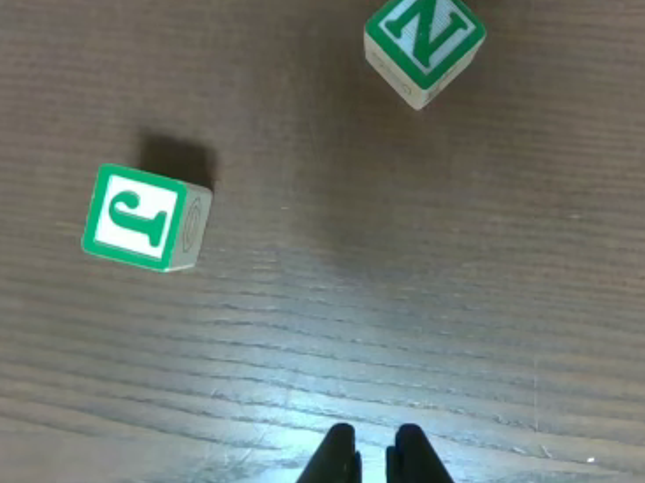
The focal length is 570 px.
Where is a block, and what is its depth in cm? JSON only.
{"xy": [426, 34], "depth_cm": 18.2}
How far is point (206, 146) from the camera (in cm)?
21.4
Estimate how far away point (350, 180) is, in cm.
21.4
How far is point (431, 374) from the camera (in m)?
0.217
